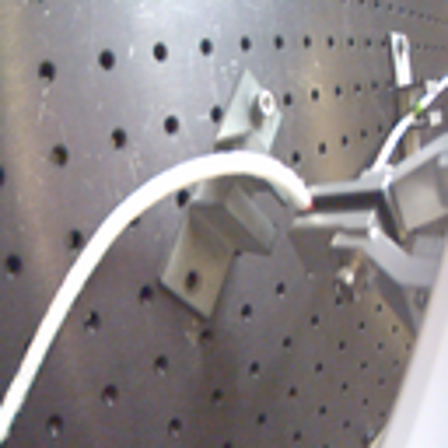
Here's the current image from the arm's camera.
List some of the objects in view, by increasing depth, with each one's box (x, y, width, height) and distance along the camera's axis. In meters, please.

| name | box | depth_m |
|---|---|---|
| metal bracket | [161, 70, 119, 248] | 0.147 |
| metal bolt | [256, 91, 20, 28] | 0.177 |
| white cable | [371, 77, 77, 95] | 0.252 |
| metal bracket | [388, 32, 32, 126] | 0.270 |

